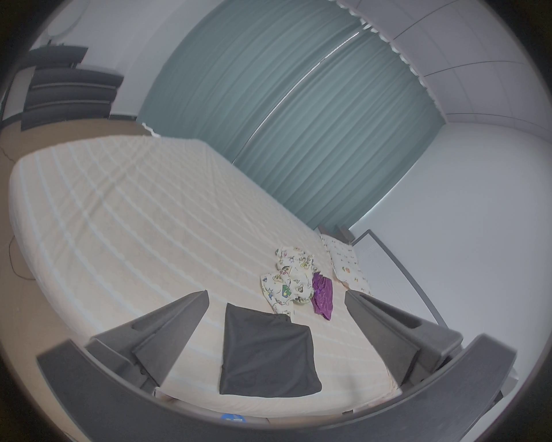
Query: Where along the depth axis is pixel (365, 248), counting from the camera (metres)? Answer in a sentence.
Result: Looking through the camera, pixel (365, 248) is about 1.46 m away.
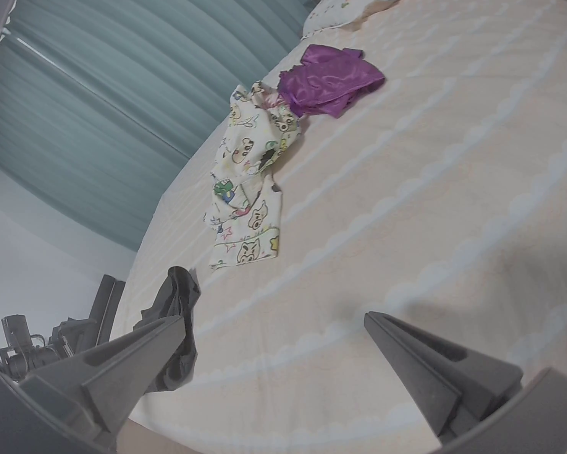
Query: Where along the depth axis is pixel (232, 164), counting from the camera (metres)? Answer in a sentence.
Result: Looking through the camera, pixel (232, 164) is about 0.33 m away.
